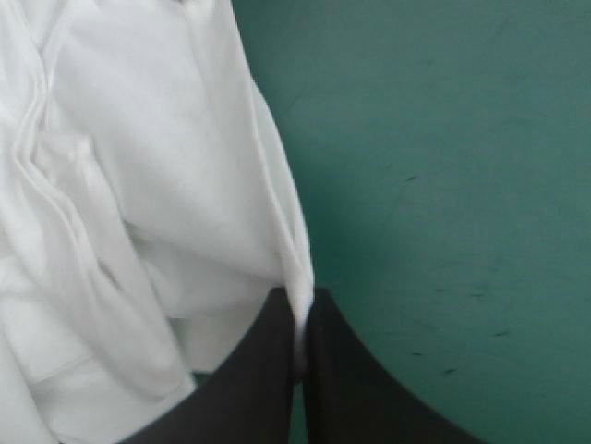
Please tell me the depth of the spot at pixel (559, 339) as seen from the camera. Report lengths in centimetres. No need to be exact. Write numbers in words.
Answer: twenty-three centimetres
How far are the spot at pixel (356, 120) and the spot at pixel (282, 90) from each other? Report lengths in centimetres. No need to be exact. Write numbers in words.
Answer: four centimetres
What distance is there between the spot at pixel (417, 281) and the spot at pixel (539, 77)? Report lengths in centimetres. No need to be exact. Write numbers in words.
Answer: eleven centimetres
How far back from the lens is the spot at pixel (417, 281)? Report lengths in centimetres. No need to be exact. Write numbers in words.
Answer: twenty-three centimetres
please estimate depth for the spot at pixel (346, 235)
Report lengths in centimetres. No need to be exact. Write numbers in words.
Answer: twenty-three centimetres
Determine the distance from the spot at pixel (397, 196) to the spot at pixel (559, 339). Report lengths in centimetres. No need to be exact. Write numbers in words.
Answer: eleven centimetres
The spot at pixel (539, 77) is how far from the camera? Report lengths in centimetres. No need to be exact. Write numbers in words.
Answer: twenty-two centimetres
